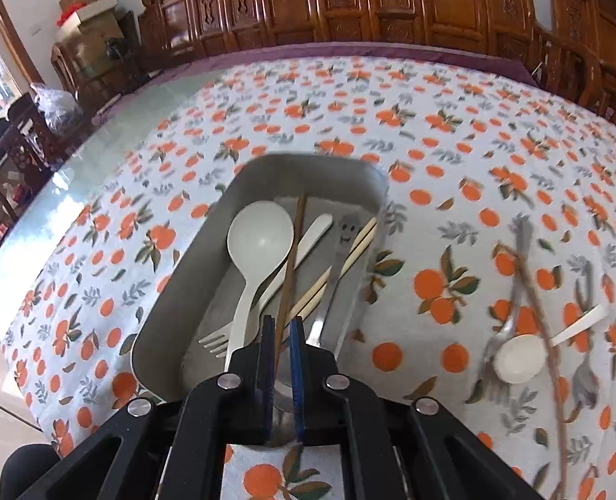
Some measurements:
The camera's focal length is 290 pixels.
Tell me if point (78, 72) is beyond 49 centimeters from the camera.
Yes
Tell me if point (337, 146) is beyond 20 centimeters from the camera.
Yes
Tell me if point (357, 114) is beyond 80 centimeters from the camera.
No
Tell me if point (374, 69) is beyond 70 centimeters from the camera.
No
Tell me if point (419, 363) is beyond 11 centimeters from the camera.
Yes
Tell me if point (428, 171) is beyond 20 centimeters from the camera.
Yes
